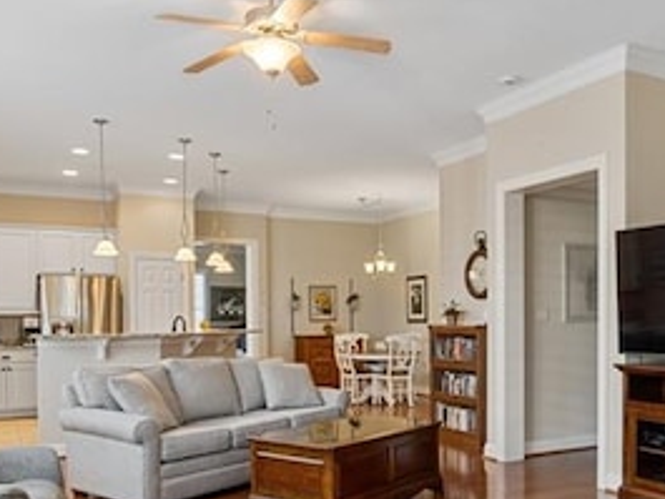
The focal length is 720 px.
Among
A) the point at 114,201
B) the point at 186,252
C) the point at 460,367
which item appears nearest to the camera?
the point at 460,367

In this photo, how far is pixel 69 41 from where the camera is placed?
4.64 m

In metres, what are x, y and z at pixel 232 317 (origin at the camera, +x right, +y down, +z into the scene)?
(-1.58, 1.12, 11.45)

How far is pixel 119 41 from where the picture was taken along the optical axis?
15.2 feet

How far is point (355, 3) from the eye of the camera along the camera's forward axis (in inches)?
162

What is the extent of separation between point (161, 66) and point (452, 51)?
1956 millimetres

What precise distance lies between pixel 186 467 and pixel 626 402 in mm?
2902

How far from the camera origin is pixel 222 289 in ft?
37.4

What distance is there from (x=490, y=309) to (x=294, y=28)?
3.19 m

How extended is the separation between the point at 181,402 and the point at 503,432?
2564mm

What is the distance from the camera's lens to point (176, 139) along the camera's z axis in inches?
276

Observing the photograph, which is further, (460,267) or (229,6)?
(460,267)

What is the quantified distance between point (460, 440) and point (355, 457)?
9.11 ft

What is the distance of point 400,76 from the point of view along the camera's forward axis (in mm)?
5251

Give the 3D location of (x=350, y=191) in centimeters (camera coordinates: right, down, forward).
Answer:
(25, -74, 981)

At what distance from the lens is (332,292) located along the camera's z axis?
11.3 meters

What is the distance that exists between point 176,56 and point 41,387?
3.31 meters

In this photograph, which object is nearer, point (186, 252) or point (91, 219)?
point (186, 252)

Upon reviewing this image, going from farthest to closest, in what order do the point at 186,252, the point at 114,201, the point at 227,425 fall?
the point at 114,201, the point at 186,252, the point at 227,425

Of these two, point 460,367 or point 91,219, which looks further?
point 91,219

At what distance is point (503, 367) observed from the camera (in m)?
5.69

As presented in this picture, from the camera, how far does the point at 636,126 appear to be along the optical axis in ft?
15.8

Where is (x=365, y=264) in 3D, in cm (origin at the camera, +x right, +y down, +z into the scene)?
(54, 29, 1162)
